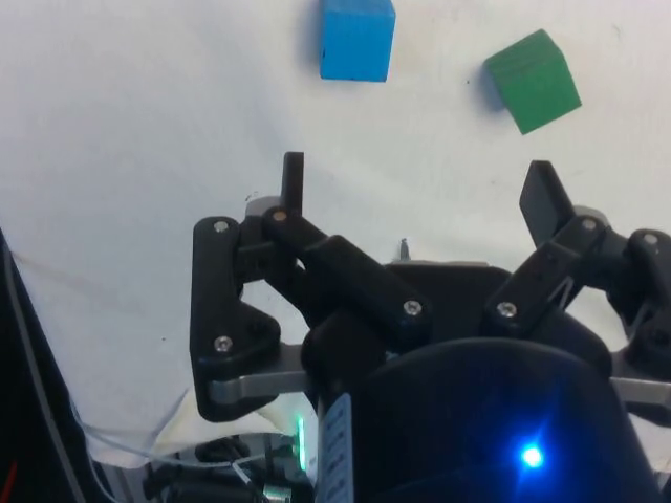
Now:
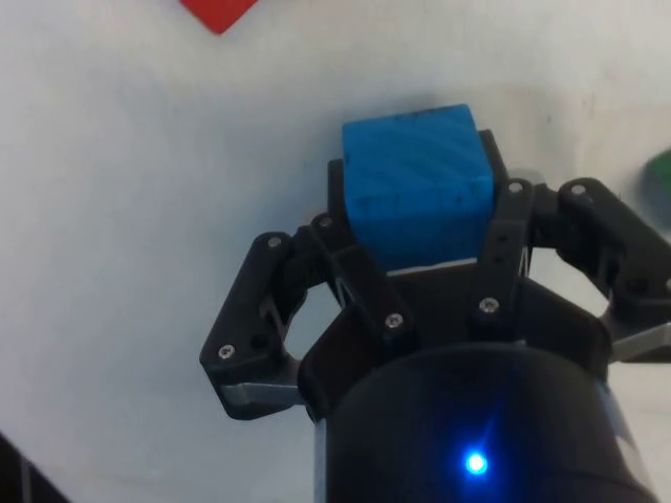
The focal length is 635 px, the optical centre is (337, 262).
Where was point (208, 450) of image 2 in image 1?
[171, 273]
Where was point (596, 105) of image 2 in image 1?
[460, 18]
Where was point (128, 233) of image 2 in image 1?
[164, 68]
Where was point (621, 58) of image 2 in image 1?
out of view
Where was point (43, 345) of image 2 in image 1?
[71, 158]
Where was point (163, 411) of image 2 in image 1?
[146, 231]
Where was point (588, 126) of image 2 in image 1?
[455, 31]
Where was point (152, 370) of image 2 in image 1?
[148, 190]
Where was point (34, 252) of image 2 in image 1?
[92, 75]
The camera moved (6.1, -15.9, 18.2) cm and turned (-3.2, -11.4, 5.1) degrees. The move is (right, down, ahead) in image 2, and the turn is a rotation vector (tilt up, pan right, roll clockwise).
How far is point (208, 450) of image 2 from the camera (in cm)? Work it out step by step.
Same point in image 1: (171, 273)
Lens distortion: small
Without the rotation = (171, 273) rotated by (3.2, 11.4, -5.1) degrees = (301, 246)
Shift in y = 246 − 450 = -204 px
Pixels from centre = 246 − 262 = -16 px
Depth = (focal length × move down − pixels from centre × move ahead) ÷ shift = (635 × (-15.9) − (-16) × 18.2) ÷ (-204) = (-10096.5 − (-291.2)) ÷ (-204) = -9805.3 ÷ (-204) = 48.1 cm
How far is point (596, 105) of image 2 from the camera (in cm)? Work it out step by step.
Same point in image 1: (460, 18)
Lens distortion: small
Without the rotation = (460, 18) rotated by (3.2, 11.4, -5.1) degrees = (577, -56)
Shift in y = -56 − 105 = -161 px
Pixels from centre = -56 − 262 = -318 px
Depth = (focal length × move down − pixels from centre × move ahead) ÷ shift = (635 × (-15.9) − (-318) × 18.2) ÷ (-161) = (-10096.5 − (-5787.6)) ÷ (-161) = -4308.9 ÷ (-161) = 26.8 cm
